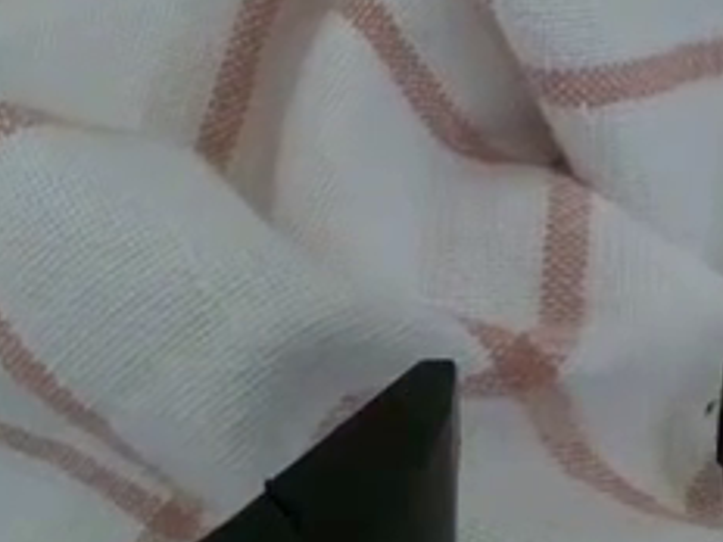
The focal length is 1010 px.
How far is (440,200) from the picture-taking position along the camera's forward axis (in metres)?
0.153

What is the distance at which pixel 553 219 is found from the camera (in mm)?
146

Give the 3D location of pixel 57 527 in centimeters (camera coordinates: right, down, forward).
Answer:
(-5.2, 4.5, 18.6)

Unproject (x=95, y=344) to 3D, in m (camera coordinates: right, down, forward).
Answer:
(-0.032, 0.009, 0.132)

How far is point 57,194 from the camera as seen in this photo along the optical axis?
130 millimetres

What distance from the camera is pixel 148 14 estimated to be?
0.544 feet

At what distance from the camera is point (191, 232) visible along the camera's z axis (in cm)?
13.0

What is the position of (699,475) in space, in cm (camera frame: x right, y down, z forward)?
(5.1, 3.1, 14.8)

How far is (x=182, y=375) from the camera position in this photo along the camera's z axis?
0.428 feet

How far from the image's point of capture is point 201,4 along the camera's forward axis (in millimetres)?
168

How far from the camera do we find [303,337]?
0.429 feet

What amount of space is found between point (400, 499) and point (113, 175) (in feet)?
0.236

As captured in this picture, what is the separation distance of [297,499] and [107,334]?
2.51 inches

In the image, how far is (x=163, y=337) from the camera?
0.427 ft
